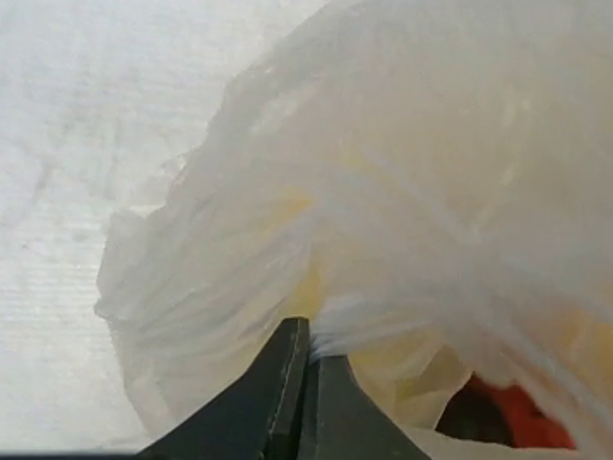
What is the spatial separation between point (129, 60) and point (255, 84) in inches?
2.27

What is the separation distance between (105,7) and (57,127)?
0.061 metres

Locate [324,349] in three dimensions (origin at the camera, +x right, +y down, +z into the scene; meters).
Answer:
(0.003, 0.022, 0.124)

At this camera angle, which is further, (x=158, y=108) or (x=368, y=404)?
(x=158, y=108)

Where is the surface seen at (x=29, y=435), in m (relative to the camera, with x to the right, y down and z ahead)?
(-0.112, 0.084, 0.273)

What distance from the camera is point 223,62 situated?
0.317 metres

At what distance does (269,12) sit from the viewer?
325mm

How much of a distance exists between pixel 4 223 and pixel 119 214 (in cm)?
4.7

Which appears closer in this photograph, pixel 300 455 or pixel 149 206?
pixel 300 455

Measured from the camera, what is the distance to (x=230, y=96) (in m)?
0.310

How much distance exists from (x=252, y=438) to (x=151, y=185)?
0.751 feet

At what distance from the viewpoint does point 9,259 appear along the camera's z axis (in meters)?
0.285

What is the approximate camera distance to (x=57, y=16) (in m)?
0.309

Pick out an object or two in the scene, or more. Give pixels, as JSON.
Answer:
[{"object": "bag", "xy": [507, 170]}]

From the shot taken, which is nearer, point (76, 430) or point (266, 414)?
point (266, 414)

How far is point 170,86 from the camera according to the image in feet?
1.019

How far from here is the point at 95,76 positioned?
0.306 metres

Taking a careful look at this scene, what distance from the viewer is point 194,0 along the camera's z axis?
321mm
